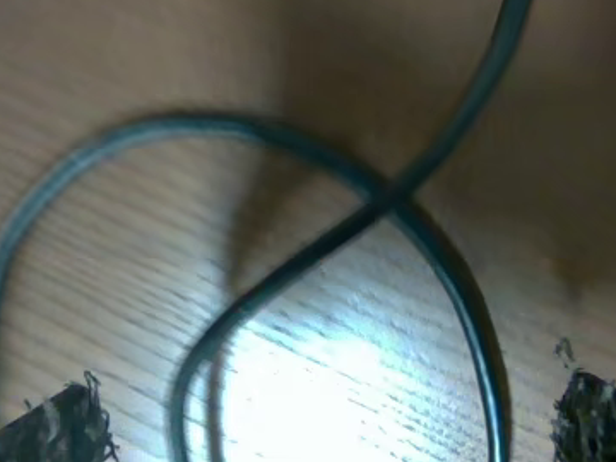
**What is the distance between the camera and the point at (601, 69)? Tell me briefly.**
Roughly 0.112 m from the viewpoint.

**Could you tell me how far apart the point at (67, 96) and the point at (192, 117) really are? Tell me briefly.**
I'd say 0.033 m.

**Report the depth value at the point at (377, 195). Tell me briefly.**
The camera is 0.125 m from the point at (377, 195).

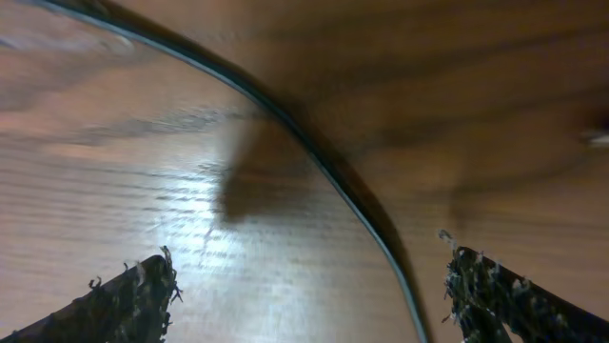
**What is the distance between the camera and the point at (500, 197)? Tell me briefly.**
Roughly 0.105 m from the viewpoint.

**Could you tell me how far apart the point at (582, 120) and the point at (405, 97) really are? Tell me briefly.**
I'd say 0.055 m.

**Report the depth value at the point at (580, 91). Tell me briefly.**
The camera is 0.092 m from the point at (580, 91).

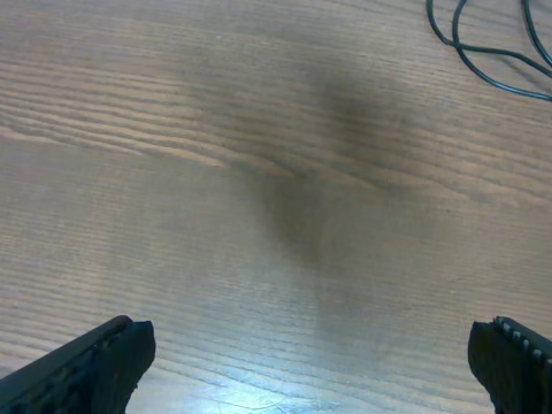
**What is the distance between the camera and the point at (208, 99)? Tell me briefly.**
Roughly 0.367 m from the viewpoint.

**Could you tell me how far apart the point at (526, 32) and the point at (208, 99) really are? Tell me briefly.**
I'd say 0.333 m.

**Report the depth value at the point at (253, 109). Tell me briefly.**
The camera is 0.361 m from the point at (253, 109).

